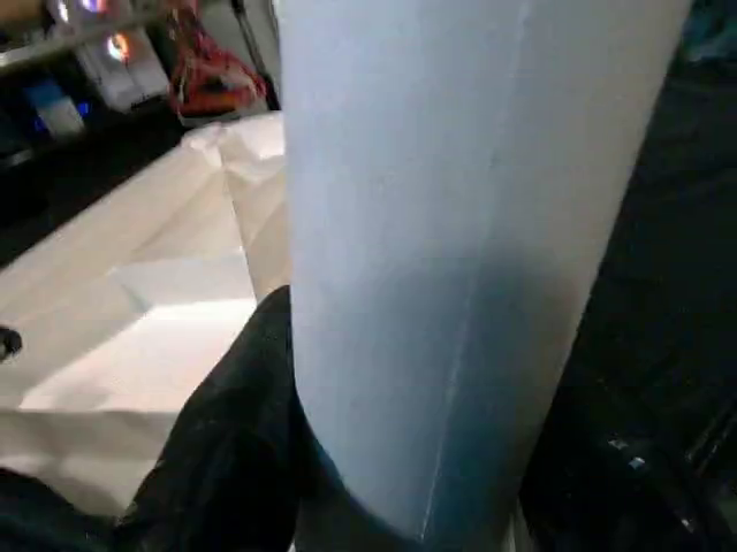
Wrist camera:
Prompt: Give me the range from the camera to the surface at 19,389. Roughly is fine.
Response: 308 mm.

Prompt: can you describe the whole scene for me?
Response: a big pale grey-blue cylinder fills the middle of the view, with dark gripper fingers around its lower end. to the left there's an open, cream-coloured box or bag, and behind it a shelf with some glowing lights and something red. the right side is mostly dark.

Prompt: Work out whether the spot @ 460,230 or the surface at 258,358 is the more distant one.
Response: The surface at 258,358.

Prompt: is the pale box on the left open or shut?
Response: open

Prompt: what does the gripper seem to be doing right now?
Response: holding a pale cylinder

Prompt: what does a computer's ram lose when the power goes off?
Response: the data stored in it

